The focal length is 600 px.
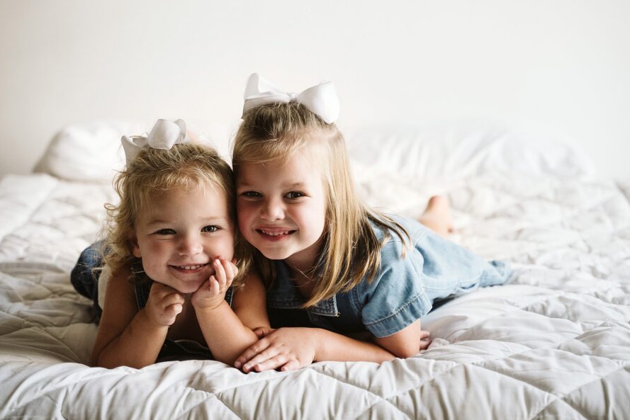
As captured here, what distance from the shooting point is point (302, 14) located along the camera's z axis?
2.59 metres

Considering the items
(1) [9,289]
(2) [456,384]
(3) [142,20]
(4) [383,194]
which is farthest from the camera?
(3) [142,20]

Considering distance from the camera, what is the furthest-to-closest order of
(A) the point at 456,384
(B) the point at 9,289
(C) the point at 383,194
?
(C) the point at 383,194, (B) the point at 9,289, (A) the point at 456,384

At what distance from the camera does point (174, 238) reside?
3.14 ft

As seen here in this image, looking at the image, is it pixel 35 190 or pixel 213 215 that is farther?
pixel 35 190

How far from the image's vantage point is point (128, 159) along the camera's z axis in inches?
42.0

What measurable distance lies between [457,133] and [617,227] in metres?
0.79

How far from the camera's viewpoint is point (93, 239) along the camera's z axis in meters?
1.67

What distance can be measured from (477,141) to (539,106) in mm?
622

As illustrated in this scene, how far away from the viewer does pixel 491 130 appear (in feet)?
7.57

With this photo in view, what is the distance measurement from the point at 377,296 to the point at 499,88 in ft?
6.32

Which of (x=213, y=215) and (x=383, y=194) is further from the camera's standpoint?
(x=383, y=194)

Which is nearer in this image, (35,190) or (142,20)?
(35,190)

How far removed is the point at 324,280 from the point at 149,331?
0.31m

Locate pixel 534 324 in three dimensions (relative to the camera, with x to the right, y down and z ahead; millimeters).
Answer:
(382, 199, 1048)

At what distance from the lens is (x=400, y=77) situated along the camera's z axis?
267cm

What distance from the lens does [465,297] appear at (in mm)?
1265

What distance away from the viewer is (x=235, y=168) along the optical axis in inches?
40.7

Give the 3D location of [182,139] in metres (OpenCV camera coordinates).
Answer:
(-0.23, -0.12, 1.05)

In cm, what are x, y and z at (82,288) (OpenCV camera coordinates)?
(-50, 17, 127)

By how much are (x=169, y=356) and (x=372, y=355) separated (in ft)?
1.19

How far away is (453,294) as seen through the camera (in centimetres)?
130

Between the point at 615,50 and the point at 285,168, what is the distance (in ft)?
7.31
